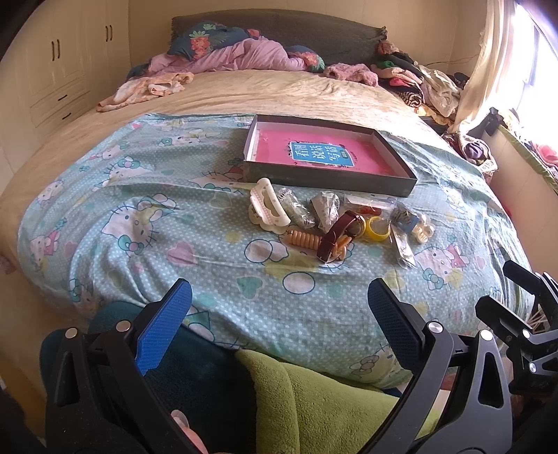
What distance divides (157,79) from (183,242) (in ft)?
3.537

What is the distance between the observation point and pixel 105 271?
0.686 ft

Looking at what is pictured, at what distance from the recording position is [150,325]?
0.216ft

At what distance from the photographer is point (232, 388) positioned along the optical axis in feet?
0.472

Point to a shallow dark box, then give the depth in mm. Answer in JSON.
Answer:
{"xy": [398, 183], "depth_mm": 327}

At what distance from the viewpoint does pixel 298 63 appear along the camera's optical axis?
1261mm

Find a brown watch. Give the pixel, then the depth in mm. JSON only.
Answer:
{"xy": [333, 237], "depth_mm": 233}

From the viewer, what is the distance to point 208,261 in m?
0.238

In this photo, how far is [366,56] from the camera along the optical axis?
1496mm

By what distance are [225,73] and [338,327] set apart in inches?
57.96

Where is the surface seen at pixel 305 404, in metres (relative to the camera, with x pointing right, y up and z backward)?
(0.020, -0.139, -0.119)

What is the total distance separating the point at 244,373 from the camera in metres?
0.158

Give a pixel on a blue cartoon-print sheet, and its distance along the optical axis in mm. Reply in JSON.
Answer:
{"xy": [139, 195], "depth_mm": 291}

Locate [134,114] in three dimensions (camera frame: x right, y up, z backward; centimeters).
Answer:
(-53.8, 40.2, -59.3)

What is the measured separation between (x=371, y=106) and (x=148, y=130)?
89.6 centimetres

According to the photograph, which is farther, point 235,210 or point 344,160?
point 344,160

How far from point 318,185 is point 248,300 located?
20.5cm

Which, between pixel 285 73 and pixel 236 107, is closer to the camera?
pixel 236 107

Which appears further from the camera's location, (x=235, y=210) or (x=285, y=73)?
(x=285, y=73)

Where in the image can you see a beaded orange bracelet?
[305,240]

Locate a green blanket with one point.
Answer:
(331,409)

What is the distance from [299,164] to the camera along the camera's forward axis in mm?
376
